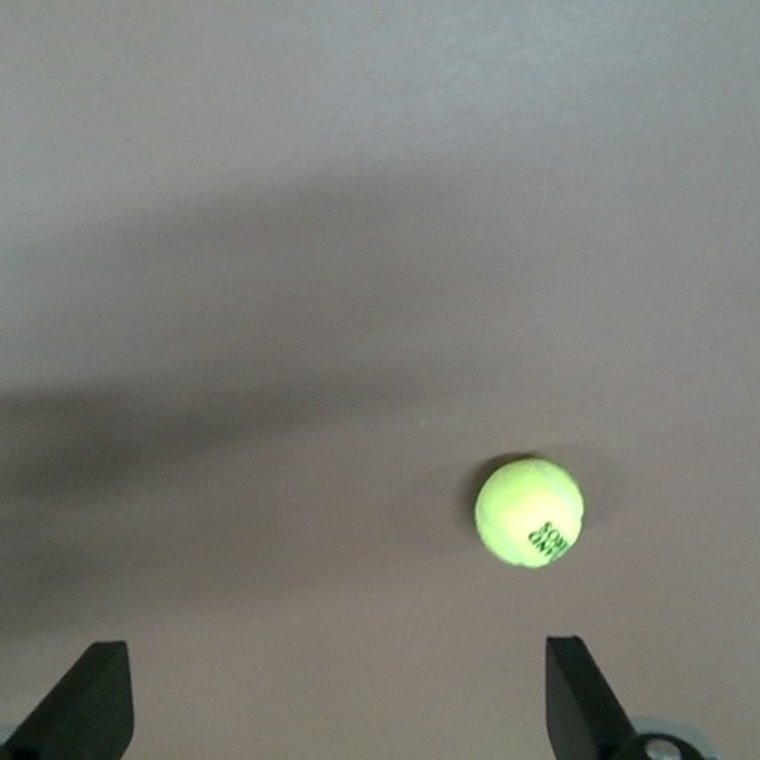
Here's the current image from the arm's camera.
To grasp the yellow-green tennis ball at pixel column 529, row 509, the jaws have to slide right.
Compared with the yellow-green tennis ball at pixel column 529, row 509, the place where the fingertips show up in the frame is lower.
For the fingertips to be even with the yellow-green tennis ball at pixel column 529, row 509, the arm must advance 26.7 centimetres.
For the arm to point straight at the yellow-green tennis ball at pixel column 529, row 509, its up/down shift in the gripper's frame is 4.2 centimetres down.
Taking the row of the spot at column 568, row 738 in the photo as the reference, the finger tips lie above it.
